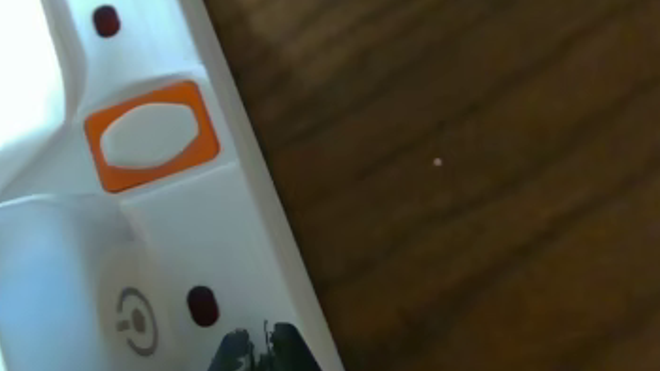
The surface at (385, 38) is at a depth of 5 inches.
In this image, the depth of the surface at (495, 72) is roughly 5 inches.
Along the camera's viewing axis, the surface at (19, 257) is 3 inches out.
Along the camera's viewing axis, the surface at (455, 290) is 5 inches out.
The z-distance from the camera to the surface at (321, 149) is 5 inches.
